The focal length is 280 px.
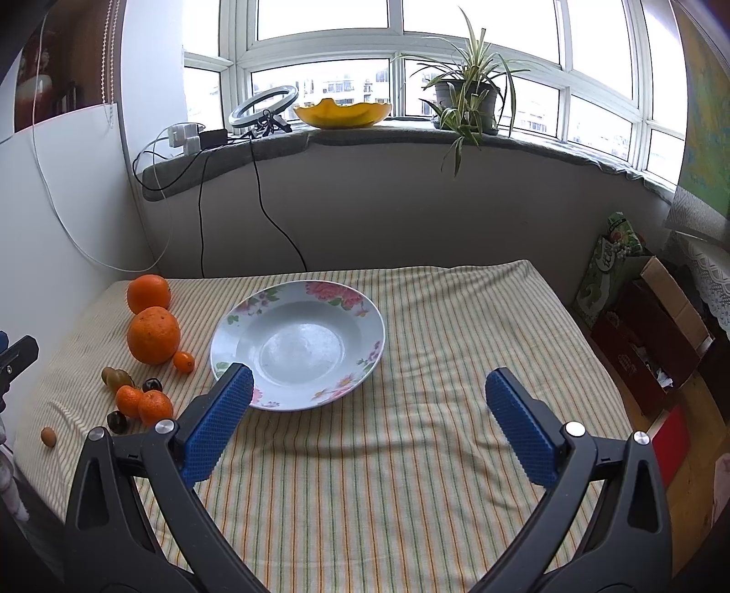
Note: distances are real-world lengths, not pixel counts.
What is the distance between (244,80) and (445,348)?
4.410ft

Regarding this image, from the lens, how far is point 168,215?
0.513 metres

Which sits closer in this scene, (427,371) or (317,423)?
(317,423)

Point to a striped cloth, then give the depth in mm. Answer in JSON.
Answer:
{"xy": [410, 479], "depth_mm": 174}

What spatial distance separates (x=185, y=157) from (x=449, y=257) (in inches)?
24.34

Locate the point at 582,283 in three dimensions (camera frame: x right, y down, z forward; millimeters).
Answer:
(628, -15, 640)

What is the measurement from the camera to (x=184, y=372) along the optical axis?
260 mm

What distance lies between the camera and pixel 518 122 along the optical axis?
43.57 inches

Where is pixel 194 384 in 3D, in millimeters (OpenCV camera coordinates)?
(-186, 104, 248)

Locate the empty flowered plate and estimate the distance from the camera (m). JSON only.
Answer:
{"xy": [365, 314], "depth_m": 0.297}

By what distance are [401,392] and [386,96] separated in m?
1.262

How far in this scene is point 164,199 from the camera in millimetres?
491

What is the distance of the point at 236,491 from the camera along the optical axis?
6.27 inches

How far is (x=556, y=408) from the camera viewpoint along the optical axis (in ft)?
0.668

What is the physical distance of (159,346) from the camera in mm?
247

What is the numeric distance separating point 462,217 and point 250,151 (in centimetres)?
44.5

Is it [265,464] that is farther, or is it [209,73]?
[209,73]

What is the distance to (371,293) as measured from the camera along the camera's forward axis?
0.368m

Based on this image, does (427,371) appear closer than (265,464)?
No
